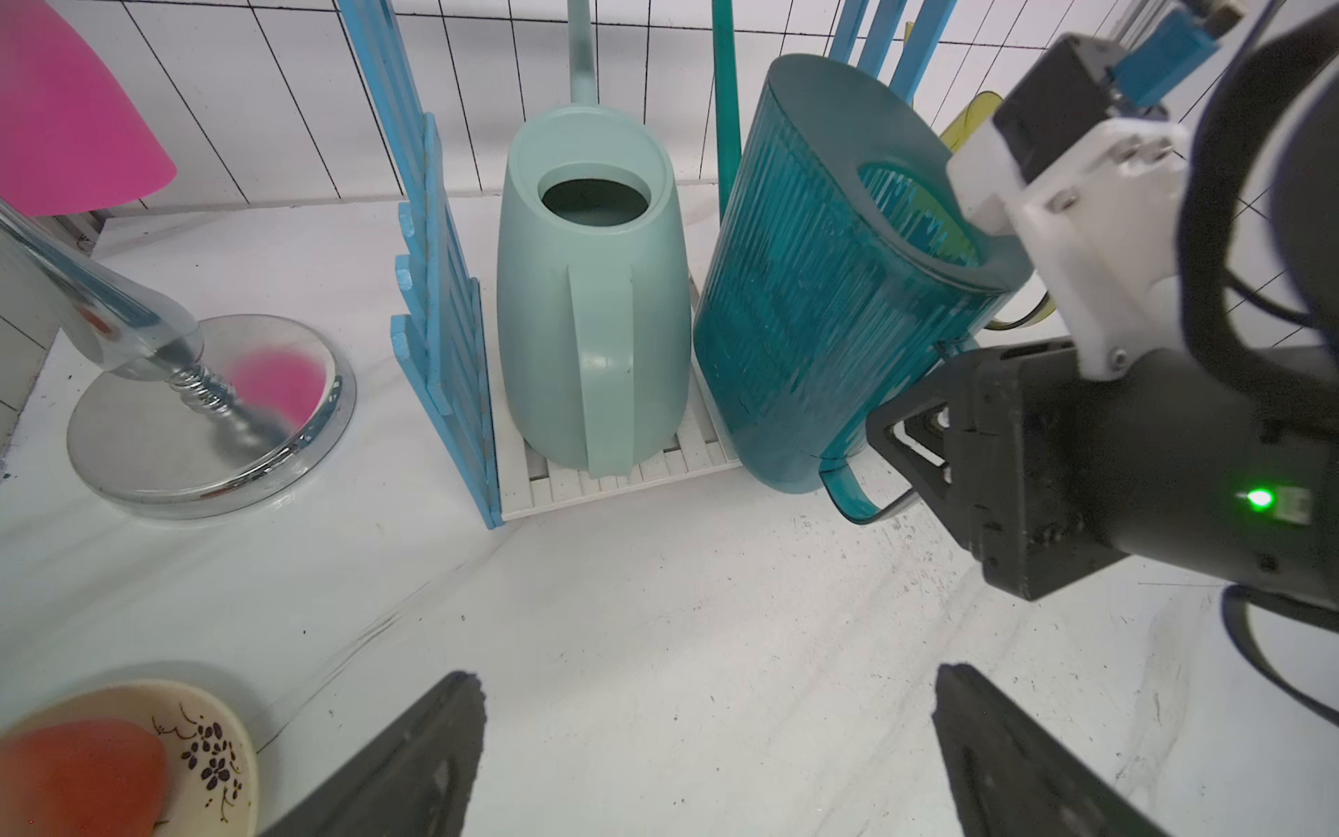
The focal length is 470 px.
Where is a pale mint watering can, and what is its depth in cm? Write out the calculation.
Location: (593, 259)
Endpoints: (499, 238), (683, 238)
Apparent size = 683 − 499 = 184 px
Physical size ≈ 9.1 cm
Distance = focal length × physical size ÷ apparent size = 470 × 9.1 ÷ 184 = 23.2 cm
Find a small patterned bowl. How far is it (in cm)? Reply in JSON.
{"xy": [211, 806], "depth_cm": 22.0}
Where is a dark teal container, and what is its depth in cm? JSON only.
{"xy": [853, 277], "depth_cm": 20.0}
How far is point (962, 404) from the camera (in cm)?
15.3
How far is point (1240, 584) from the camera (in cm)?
11.0
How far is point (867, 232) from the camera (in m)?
0.185
